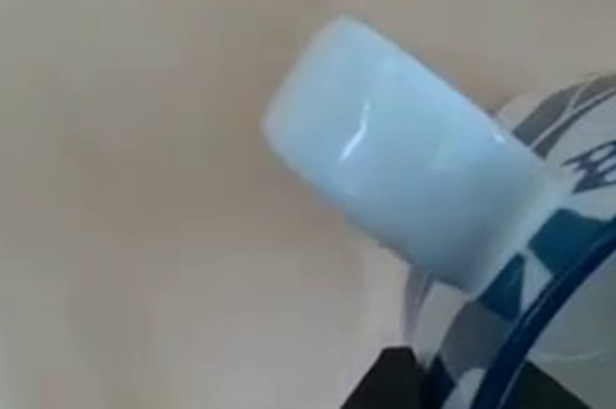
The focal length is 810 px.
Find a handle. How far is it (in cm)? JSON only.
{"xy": [435, 183], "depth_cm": 8.6}
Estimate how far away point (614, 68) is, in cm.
21.7
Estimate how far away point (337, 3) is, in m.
0.202
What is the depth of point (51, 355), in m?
0.210
